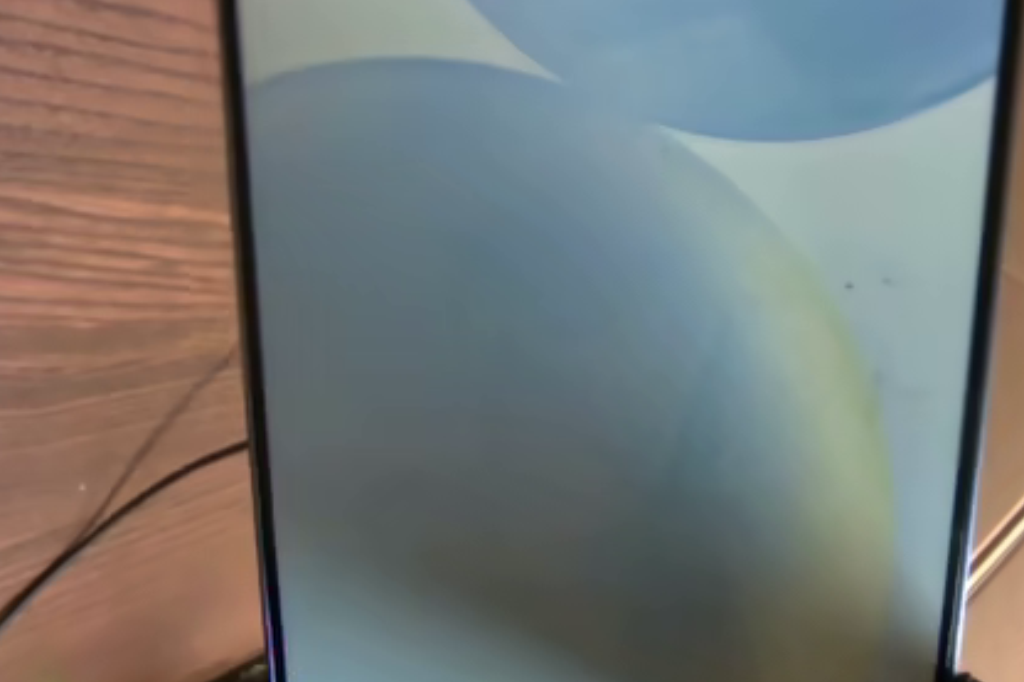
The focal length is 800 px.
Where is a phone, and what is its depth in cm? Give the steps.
Location: (619, 208)
Opposite edges: (252, 438), (978, 438)
Apparent size = 978 - 252 = 726 px
Physical size: about 7.0 cm
Depth = focal length * physical size / apparent size = 800 * 7.0 / 726 = 7.7 cm
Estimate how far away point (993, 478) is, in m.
0.768
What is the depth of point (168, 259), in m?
0.321
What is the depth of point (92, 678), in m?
0.455
